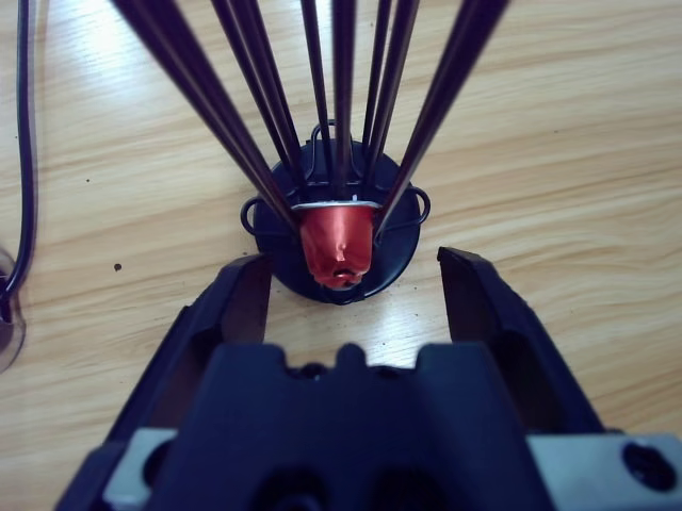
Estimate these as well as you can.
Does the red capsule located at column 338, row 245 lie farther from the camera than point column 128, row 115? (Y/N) N.
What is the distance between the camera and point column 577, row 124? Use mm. 231 mm.
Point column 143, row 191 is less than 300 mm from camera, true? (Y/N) Y.
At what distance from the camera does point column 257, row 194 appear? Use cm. 21.7 cm.
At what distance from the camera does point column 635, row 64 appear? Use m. 0.237 m.
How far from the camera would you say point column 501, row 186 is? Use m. 0.224 m.
